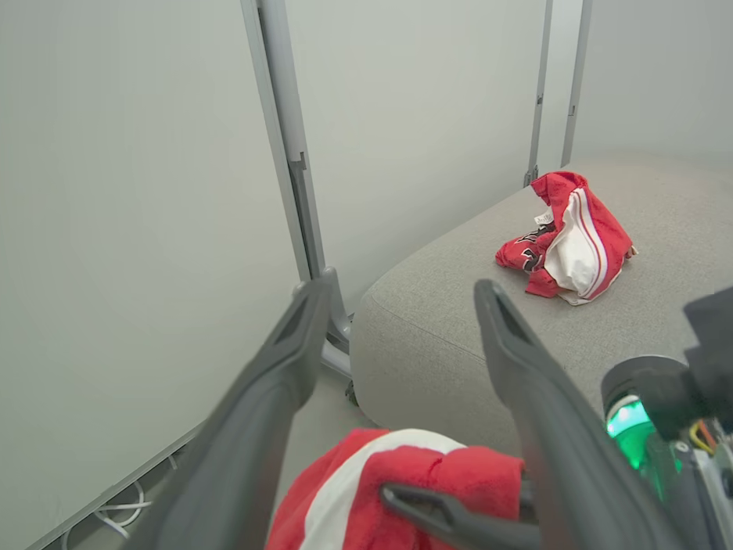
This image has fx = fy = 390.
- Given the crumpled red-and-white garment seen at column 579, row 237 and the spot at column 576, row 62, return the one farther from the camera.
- The spot at column 576, row 62.
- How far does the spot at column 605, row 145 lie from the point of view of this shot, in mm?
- ~1271 mm.
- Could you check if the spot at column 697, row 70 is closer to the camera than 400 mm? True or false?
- False.
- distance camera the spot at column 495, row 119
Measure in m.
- ~1.189 m.
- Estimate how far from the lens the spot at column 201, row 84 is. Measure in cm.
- ~58.2 cm.
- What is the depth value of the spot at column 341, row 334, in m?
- ~0.932 m.
